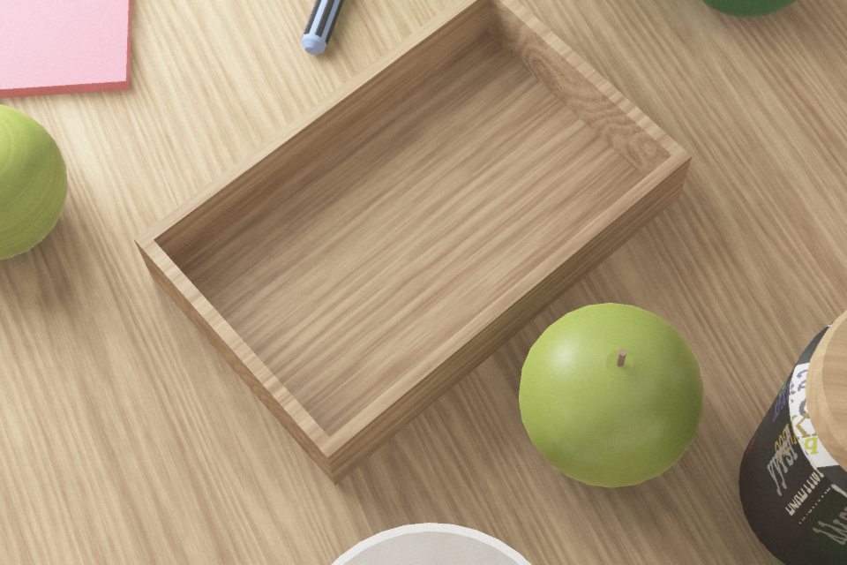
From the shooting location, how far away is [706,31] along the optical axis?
0.59 meters

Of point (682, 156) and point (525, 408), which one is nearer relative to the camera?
point (525, 408)

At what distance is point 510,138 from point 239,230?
0.12 metres

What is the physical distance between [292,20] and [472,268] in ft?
0.47

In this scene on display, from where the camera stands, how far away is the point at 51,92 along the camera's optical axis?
1.922 feet

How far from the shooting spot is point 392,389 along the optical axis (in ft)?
1.61

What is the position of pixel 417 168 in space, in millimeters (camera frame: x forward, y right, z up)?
(565, -2, 47)

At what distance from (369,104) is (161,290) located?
11.3 centimetres

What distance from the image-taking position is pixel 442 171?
22.20 inches

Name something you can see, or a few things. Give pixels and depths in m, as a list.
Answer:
- tray [412, 224]: 0.554 m

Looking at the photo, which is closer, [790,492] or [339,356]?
[790,492]

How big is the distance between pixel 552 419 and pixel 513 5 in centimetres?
18.4

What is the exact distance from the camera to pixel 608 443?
46.3 cm

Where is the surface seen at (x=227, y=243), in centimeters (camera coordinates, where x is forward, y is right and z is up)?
(55.2, -7.9, 1.6)

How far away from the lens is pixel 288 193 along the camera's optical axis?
561mm

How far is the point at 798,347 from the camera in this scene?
53.1 centimetres

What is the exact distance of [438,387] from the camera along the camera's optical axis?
51.4 centimetres

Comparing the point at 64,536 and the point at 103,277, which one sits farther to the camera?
the point at 103,277
